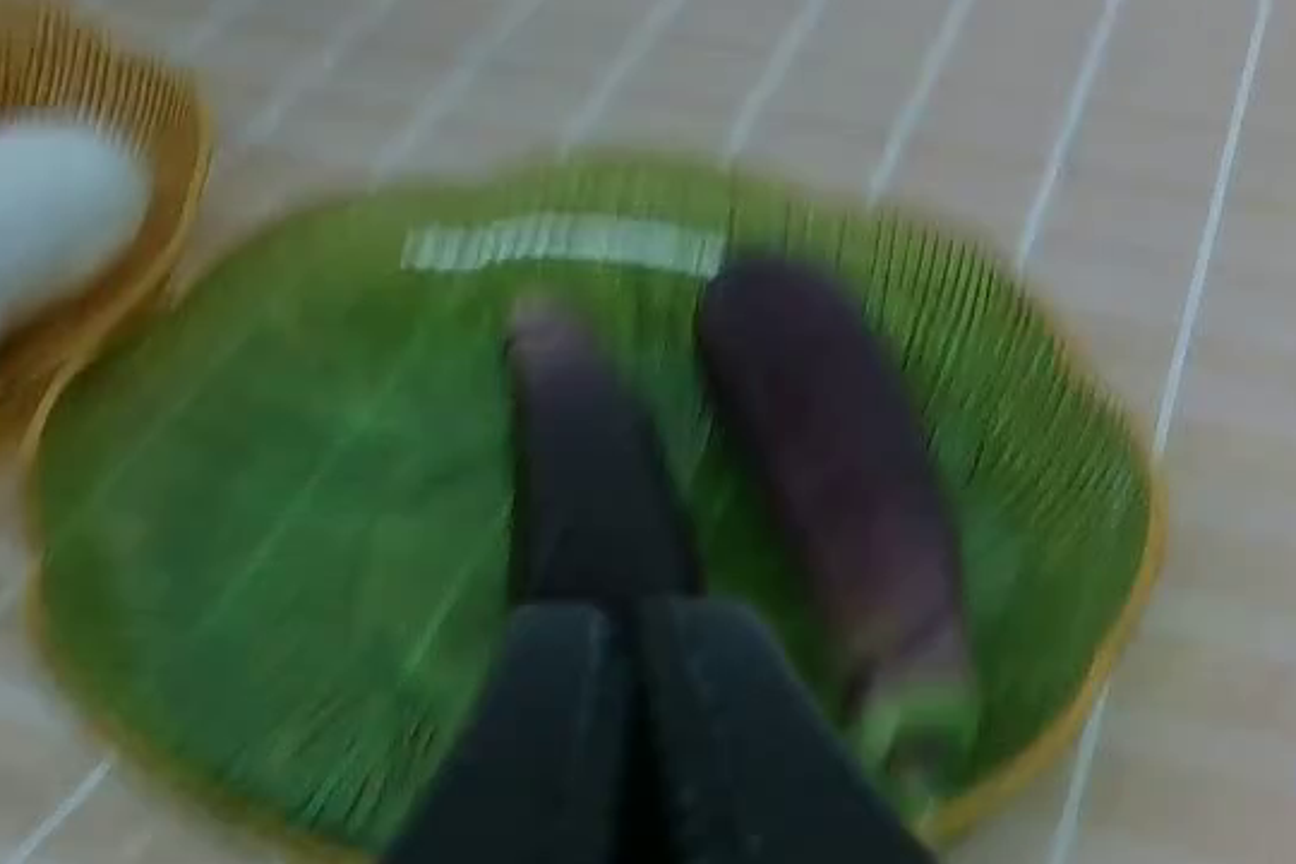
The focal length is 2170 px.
[request] Could the gripper sweep through the whole left half of the photo and hit the part of the green plate @ (x=265, y=483)? Answer in JSON.
[reply] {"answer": "yes"}
[request] Suppose a fan blew on the green plate @ (x=265, y=483) from the side that faces away from the centre of the picture. Which way would it get pushed, right or left? Answer in JSON.
[reply] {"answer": "right"}
